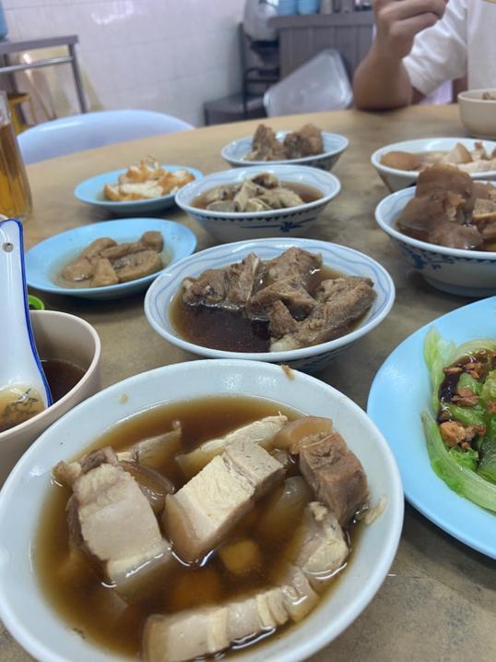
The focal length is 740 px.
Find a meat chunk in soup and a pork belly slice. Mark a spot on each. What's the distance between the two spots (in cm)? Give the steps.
Meat chunk in soup: at (115, 519), depth ≈ 28.6 cm
Pork belly slice: at (256, 605), depth ≈ 27.1 cm
Offset across the image ≈ 6.1 cm
Depth offset = 28.6 - 27.1 = 1.5 cm
Total distance = sqrt(offset across the image^2 + depth offset^2) = sqrt(6.1^2 + 1.5^2) = 6.3 cm
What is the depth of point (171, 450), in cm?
33.6
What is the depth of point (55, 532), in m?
0.299
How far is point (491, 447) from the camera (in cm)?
32.6
